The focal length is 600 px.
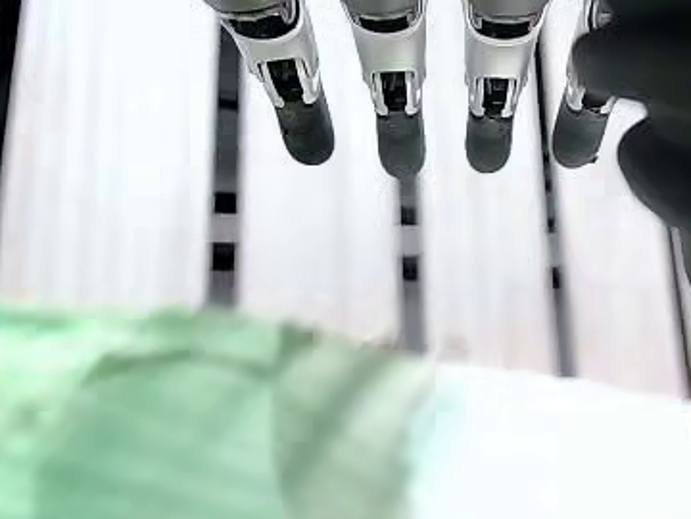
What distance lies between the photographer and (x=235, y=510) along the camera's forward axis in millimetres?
162

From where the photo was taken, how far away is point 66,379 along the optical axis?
0.166 metres

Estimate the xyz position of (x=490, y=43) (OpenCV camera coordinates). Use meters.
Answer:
(0.035, -0.052, 0.144)

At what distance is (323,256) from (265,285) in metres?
0.028

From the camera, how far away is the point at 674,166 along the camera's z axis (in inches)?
2.31

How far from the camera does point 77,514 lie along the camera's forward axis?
14.9cm

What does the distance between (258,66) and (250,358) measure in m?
0.080

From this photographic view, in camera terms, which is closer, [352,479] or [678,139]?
[678,139]

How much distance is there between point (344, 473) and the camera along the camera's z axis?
0.562 feet

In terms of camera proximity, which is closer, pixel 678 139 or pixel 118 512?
pixel 678 139

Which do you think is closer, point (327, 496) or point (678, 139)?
point (678, 139)

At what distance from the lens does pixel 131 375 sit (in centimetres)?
16.8

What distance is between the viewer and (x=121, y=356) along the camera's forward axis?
0.566 feet

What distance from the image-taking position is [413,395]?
0.184 metres

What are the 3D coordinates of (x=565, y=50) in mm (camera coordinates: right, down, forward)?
(126, -120, 337)

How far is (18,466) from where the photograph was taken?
153 mm

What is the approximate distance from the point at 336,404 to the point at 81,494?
0.214 feet

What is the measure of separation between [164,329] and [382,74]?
94 millimetres

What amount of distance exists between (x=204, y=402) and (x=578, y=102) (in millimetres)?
128

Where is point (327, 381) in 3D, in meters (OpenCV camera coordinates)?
(-0.005, 0.036, 0.180)

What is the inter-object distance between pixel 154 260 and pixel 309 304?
61mm
